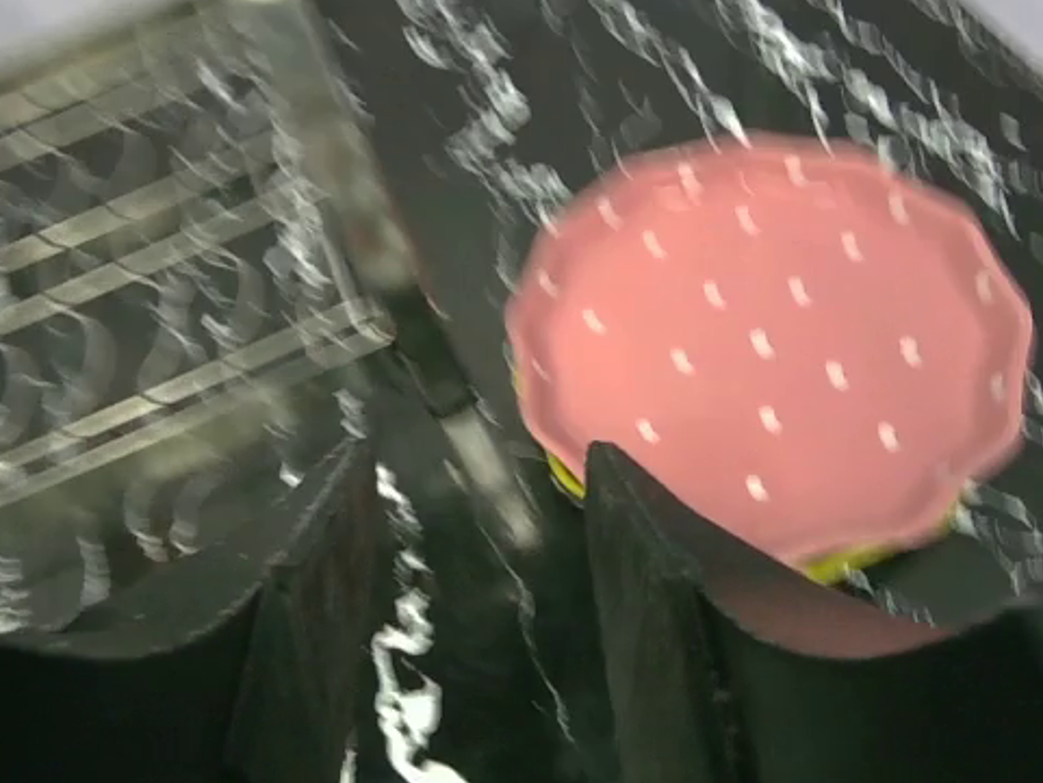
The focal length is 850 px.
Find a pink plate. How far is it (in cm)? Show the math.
Position in the image: (786, 322)
Edges: (538, 241), (1018, 433)
Size in pixels = √((1018 − 538)² + (433 − 241)²) = 517 px
Physical size ≈ 19.9 cm
Distance from the camera = focal length × physical size / size in pixels = 850 × 19.9 / 517 = 32.7 cm
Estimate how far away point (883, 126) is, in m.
0.426
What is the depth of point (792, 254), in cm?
36.2
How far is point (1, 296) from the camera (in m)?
0.483
